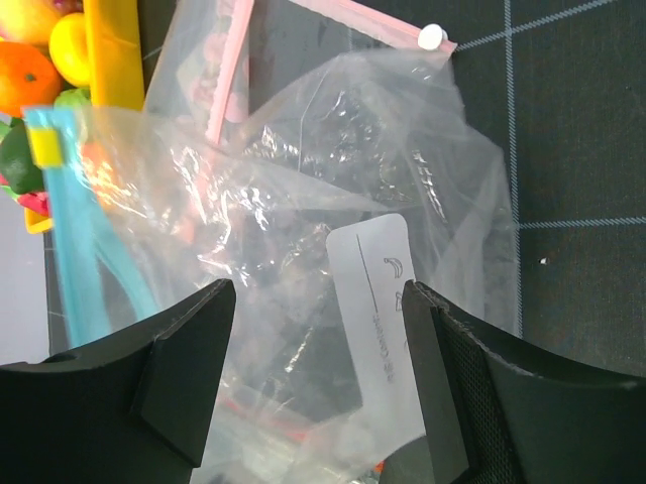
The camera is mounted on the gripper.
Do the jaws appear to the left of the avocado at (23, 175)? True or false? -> false
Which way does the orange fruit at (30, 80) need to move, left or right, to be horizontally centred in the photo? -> right
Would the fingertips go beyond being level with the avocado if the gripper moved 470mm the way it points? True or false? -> true
